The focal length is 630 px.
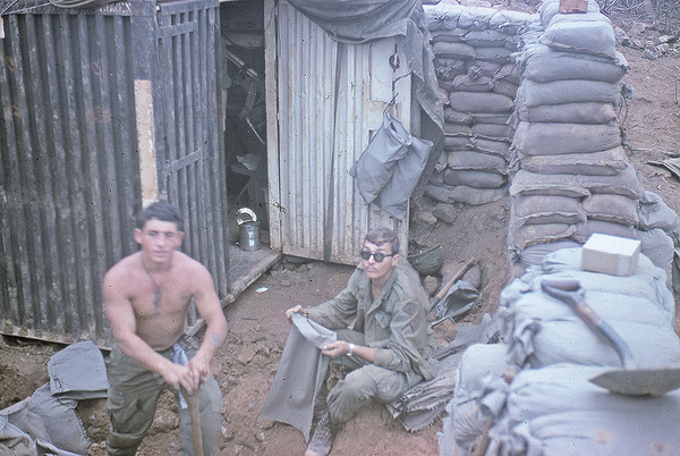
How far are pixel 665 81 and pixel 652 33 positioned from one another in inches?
99.4

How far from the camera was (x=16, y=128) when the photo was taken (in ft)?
14.9

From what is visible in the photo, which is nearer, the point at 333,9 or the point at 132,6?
the point at 132,6

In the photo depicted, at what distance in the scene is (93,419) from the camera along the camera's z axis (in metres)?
4.51

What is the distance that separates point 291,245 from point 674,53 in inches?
365

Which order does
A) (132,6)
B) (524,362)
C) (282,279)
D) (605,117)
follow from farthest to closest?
(282,279), (605,117), (132,6), (524,362)

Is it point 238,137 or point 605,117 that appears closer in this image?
point 605,117

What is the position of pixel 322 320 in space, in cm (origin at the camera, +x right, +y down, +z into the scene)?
(-12, 63, 434)

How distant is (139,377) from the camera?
11.9 feet

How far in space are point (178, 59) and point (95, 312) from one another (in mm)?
1998

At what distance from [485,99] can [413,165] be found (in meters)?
1.19

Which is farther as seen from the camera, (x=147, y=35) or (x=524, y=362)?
(x=147, y=35)

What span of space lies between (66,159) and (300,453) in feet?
8.62

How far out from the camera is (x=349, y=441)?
4129mm

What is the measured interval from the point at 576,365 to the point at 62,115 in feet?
12.3

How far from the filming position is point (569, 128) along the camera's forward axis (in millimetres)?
4902

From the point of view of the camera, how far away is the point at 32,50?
14.1ft

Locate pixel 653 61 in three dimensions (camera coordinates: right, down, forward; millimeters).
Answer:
(5706, -3023, 11555)

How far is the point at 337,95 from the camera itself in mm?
6266

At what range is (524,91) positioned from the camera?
5.19 meters

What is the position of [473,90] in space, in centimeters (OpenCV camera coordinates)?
(139, -144, 664)

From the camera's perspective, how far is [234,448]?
4312 mm

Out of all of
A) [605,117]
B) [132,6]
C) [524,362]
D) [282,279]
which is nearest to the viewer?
[524,362]
